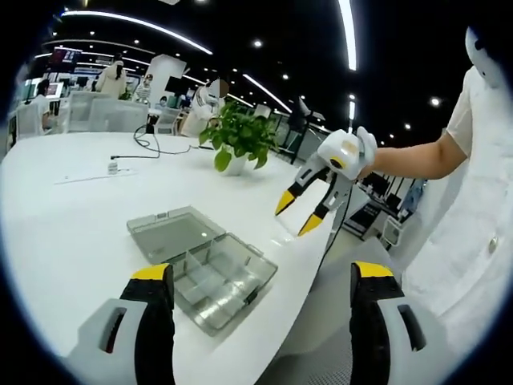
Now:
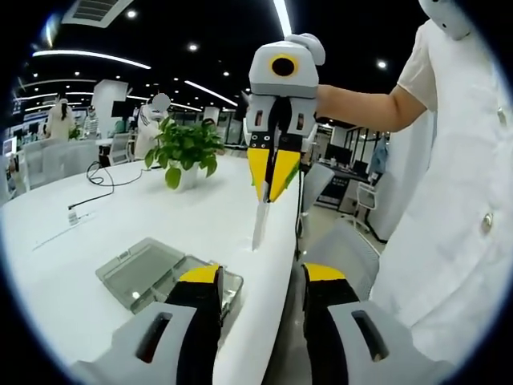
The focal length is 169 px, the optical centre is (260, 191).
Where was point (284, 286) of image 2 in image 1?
[309, 286]
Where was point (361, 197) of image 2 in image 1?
[386, 231]
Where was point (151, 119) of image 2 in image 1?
[205, 102]
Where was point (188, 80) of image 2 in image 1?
[247, 74]
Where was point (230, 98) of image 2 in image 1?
[284, 101]
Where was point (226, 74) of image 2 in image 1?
[285, 77]
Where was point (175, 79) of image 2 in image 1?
[234, 70]
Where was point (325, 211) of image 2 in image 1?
[348, 235]
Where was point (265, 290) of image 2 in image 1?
[291, 285]
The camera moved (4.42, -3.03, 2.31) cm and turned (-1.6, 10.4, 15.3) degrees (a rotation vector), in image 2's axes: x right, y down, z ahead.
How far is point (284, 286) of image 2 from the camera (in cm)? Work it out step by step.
Match in image 1: (309, 286)
Lens distortion: too large to triangulate
Depth by eye: about 30.7 cm
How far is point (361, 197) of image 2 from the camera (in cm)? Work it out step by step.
Match in image 1: (386, 231)
Lens distortion: too large to triangulate
Depth by eye: about 215.6 cm
